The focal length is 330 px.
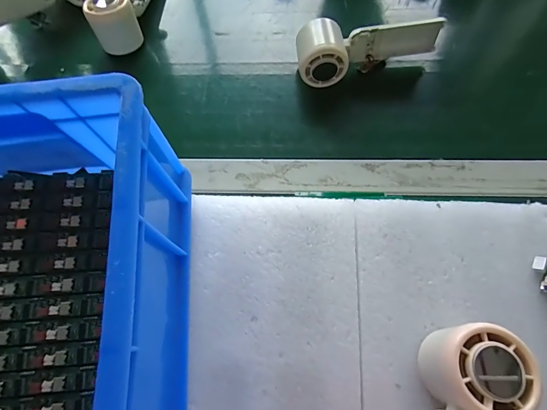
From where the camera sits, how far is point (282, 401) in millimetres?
248

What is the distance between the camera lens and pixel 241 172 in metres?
0.360

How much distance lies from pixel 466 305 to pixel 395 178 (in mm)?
139

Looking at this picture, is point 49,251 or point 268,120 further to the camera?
point 268,120

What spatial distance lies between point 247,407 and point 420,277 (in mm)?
172

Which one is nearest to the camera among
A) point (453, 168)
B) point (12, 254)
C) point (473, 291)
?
point (12, 254)

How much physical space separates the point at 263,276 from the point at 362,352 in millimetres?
99

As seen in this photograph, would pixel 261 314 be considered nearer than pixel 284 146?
Yes

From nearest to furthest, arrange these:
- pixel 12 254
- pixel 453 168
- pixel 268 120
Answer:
pixel 12 254
pixel 453 168
pixel 268 120

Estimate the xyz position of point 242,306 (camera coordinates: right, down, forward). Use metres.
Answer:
(-0.027, 0.086, 0.278)

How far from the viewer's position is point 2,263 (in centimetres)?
23.6

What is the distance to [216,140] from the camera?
386 millimetres

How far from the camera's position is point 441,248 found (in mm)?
285

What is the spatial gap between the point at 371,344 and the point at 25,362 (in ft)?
0.813

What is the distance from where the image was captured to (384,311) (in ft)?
0.880

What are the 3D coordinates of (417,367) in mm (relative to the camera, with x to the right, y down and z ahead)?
(110, 124, 249)

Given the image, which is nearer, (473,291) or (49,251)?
(49,251)

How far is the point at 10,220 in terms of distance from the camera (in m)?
0.246

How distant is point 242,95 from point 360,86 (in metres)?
0.145

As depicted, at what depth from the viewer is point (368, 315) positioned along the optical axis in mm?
267

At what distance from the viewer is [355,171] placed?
353mm

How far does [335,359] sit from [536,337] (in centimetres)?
15.9

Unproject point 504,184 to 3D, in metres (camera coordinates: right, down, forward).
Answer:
(0.238, -0.021, 0.339)
